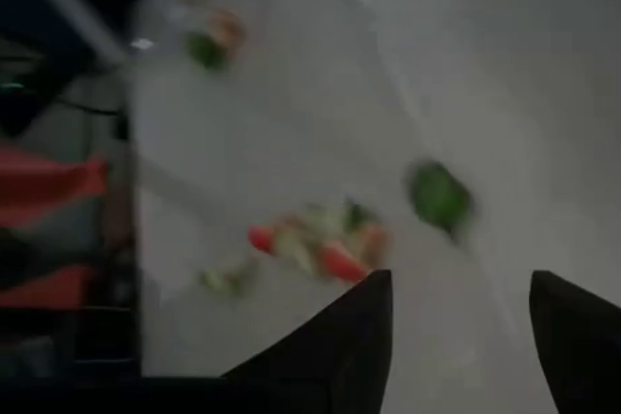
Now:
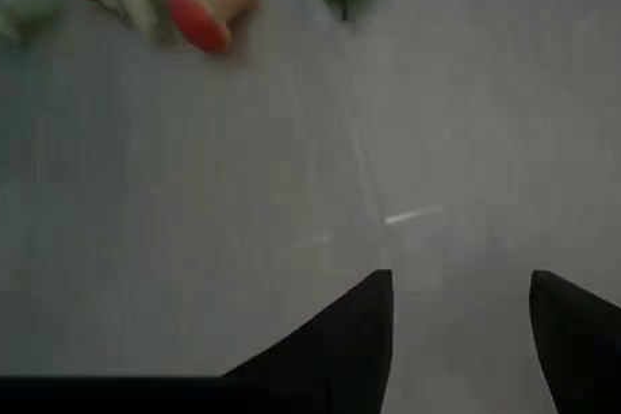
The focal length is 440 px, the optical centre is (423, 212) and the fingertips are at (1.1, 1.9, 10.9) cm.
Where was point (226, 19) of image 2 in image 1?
[361, 253]
